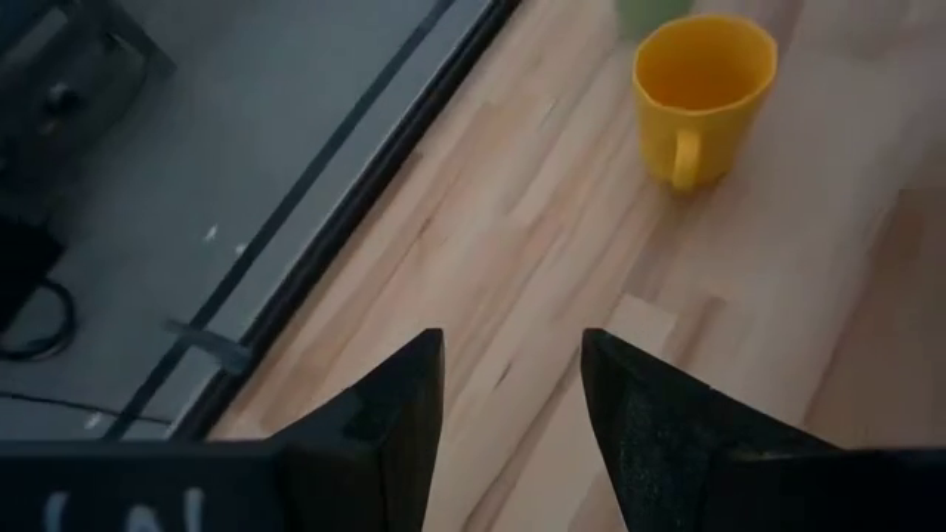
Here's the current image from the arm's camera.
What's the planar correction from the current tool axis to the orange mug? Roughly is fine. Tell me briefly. 16cm right and 6cm up.
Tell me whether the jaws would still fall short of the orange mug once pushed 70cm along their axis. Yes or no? No
